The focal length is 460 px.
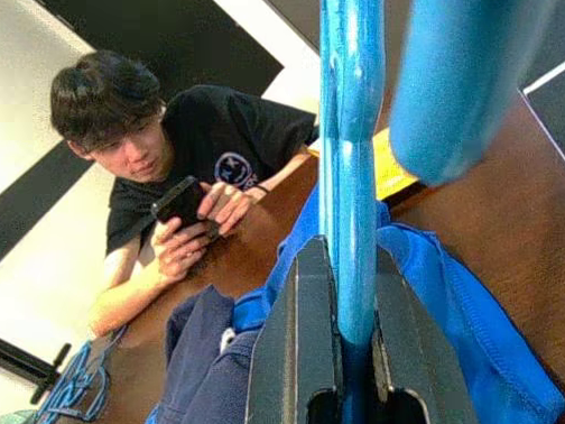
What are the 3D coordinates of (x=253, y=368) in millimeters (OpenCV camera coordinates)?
(-5, 25, 73)

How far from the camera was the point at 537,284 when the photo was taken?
0.708 ft

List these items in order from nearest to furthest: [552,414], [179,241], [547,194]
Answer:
[552,414] → [547,194] → [179,241]

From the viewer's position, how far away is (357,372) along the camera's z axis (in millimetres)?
74

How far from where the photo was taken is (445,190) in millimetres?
323

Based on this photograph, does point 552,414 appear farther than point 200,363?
No

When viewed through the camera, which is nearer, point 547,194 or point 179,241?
point 547,194

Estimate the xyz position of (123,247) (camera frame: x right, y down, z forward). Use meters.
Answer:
(-0.331, 0.072, 0.955)

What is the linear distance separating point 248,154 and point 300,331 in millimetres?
885

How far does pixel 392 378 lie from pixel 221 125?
2.923ft

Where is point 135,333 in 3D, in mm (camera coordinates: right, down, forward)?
(-255, 208, 800)

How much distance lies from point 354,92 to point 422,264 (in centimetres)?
18.8

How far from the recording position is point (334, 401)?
0.07 meters

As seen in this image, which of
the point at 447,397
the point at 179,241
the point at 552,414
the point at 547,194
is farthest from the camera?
the point at 179,241

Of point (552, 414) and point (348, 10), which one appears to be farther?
point (552, 414)

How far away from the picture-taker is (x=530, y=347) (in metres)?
0.20

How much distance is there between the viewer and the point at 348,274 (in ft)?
0.24

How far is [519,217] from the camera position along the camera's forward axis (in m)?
0.25

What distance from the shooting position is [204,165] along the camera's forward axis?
0.95 metres

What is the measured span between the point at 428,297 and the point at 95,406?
2.048 ft

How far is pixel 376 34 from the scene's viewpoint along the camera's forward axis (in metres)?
0.07
